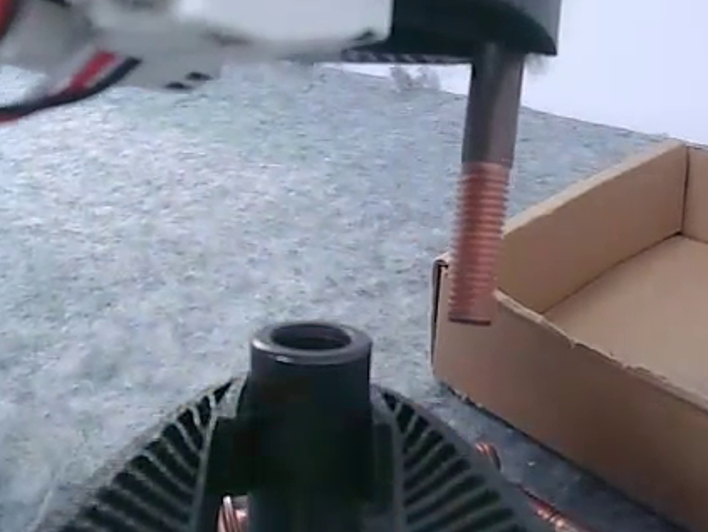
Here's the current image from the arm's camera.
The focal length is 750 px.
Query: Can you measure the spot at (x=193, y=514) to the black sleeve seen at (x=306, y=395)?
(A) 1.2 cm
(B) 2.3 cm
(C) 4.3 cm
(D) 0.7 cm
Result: (B) 2.3 cm
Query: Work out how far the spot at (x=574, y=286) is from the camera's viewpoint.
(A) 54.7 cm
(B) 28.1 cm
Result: (B) 28.1 cm
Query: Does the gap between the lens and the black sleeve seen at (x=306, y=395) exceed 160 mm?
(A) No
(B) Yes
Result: (A) No
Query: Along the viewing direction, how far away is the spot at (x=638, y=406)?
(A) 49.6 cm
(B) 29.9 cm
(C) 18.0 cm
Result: (C) 18.0 cm
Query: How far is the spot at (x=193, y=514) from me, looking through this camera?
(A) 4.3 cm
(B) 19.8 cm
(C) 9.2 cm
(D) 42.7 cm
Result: (C) 9.2 cm
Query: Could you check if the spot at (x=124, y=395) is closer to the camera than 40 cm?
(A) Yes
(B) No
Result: (A) Yes
